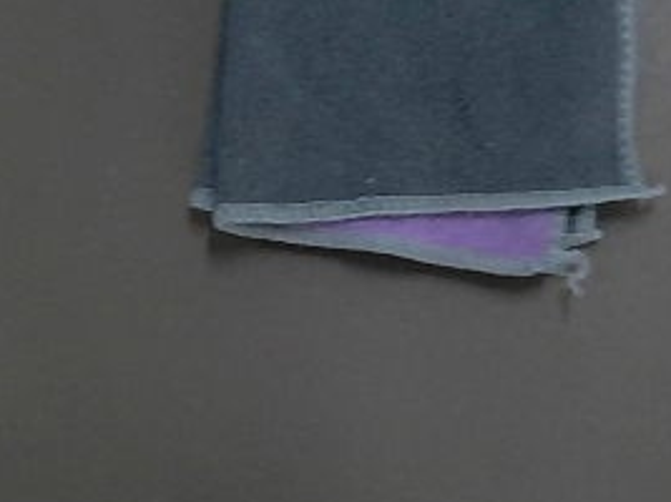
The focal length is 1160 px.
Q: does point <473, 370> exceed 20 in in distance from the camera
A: no
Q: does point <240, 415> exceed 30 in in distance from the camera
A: no
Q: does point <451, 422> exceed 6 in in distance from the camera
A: yes
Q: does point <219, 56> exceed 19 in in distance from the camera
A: no
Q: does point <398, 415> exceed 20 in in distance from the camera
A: no
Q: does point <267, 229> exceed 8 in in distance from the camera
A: yes
